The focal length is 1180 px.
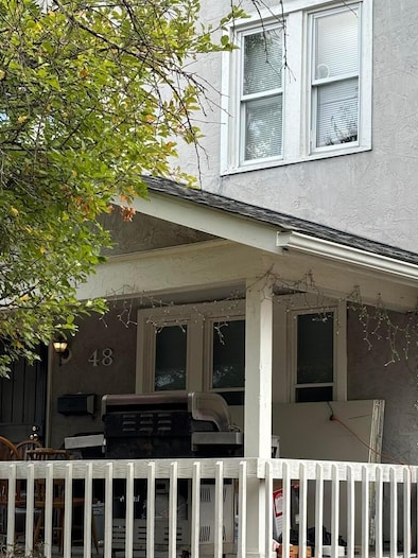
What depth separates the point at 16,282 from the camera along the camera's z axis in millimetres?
7201

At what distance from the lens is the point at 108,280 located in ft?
32.3

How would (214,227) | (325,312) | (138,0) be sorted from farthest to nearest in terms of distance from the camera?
1. (325,312)
2. (214,227)
3. (138,0)

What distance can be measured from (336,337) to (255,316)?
2.13m

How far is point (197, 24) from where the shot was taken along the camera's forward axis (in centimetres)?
1307

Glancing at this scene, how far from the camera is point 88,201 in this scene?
6.80 meters

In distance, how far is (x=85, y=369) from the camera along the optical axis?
1259 cm

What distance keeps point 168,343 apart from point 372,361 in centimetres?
238

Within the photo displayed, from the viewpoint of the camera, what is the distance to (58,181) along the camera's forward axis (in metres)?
6.69

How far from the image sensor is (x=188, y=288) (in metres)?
9.38

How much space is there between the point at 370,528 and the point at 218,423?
1845mm

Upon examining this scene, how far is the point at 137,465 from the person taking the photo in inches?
352

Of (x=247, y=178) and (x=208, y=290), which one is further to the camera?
(x=247, y=178)

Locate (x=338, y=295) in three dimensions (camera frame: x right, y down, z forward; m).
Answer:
(1.04, 0.13, 9.49)

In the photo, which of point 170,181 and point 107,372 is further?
point 107,372

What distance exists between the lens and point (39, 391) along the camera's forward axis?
12.9 m

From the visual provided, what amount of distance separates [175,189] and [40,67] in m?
2.65

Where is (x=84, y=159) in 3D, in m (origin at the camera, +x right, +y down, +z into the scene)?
(-0.69, -0.66, 6.58)

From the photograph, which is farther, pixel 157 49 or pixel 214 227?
pixel 214 227

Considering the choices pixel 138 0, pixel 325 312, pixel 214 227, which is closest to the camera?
pixel 138 0

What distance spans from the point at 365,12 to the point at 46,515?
5641mm

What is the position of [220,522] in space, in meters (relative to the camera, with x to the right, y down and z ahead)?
(0.08, 1.74, 8.41)

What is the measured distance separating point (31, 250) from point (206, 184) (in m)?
5.70
